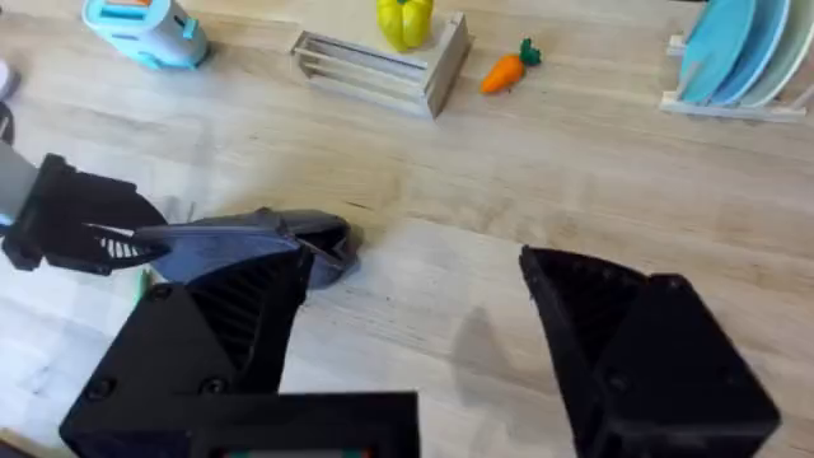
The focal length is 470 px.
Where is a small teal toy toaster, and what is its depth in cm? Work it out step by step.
Location: (148, 27)
Edges: (97, 34), (204, 34)
Apparent size = 204 − 97 = 107 px
Actual size ≈ 13.7 cm
Depth = focal length × actual size / apparent size = 470 × 13.7 / 107 = 60.2 cm
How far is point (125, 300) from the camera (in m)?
0.57
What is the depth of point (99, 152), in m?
0.65
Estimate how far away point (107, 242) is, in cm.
45.9
